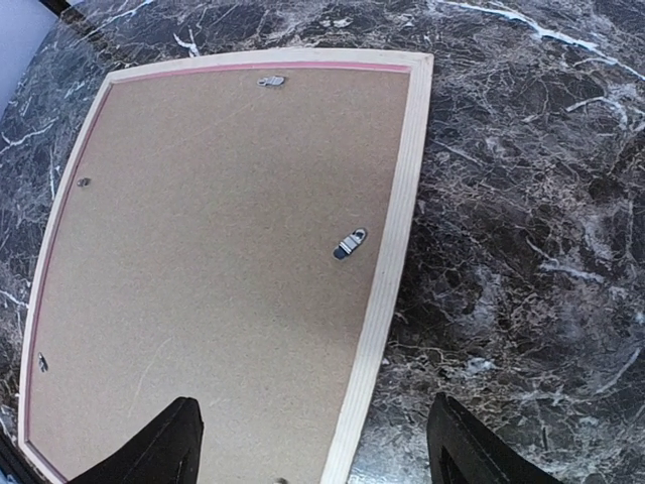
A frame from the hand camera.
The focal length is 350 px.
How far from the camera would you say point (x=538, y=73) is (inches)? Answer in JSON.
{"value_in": 7.8}

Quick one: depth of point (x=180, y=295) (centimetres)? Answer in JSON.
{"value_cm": 22.0}

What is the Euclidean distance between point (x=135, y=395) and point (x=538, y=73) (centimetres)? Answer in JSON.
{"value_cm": 38.3}

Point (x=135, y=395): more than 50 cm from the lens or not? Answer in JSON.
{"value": false}

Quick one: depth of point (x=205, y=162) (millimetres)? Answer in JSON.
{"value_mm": 238}

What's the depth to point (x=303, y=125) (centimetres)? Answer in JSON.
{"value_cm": 22.2}

